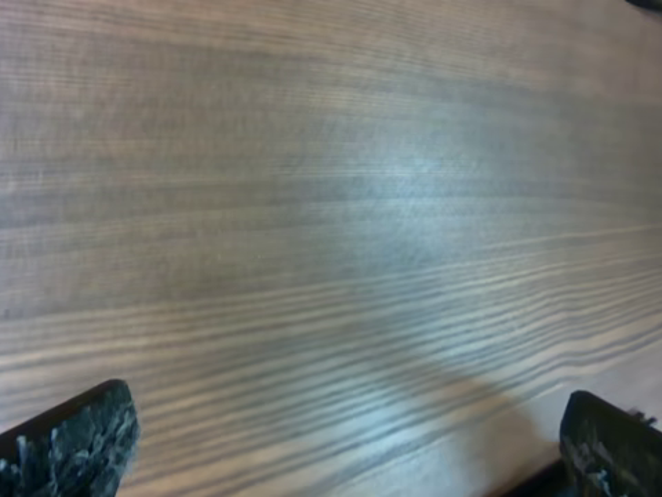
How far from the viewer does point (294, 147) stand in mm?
244

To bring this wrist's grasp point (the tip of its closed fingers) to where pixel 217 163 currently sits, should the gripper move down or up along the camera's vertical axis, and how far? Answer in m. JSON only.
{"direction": "up", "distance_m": 0.076}

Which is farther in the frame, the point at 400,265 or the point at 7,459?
the point at 400,265

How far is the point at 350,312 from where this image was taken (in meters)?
0.280

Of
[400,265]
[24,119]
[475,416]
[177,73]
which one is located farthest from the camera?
[475,416]

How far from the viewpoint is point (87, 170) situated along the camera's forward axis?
0.199 metres

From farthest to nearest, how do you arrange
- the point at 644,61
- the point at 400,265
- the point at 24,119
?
1. the point at 644,61
2. the point at 400,265
3. the point at 24,119

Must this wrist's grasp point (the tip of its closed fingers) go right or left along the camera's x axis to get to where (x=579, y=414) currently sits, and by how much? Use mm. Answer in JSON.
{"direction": "right", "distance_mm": 46}

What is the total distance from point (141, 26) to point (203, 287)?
0.123 meters

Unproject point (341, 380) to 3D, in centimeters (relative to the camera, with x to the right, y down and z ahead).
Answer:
(0.7, 8.4, 28.3)

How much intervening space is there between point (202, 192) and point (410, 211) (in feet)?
0.436

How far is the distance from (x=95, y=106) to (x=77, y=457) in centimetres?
16.3

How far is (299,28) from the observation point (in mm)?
236

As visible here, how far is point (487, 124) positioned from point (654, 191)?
26.1cm

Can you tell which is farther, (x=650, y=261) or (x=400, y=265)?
(x=650, y=261)

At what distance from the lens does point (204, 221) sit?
0.227m

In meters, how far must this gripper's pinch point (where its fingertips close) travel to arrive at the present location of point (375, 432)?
0.231

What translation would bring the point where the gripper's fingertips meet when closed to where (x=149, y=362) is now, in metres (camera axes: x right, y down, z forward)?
(-0.093, 0.022, 0.130)

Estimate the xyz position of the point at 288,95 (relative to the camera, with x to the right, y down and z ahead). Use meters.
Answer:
(-0.022, -0.081, 0.239)

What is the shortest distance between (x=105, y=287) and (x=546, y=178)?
1.060 feet

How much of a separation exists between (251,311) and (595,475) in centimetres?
19.0

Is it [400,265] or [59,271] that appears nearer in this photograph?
[59,271]

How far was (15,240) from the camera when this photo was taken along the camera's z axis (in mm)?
191

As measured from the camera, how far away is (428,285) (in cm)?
30.8

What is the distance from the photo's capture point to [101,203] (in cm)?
20.4

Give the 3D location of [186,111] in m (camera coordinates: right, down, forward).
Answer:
(-0.068, -0.065, 0.215)

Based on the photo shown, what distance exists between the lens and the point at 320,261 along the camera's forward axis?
0.263 m
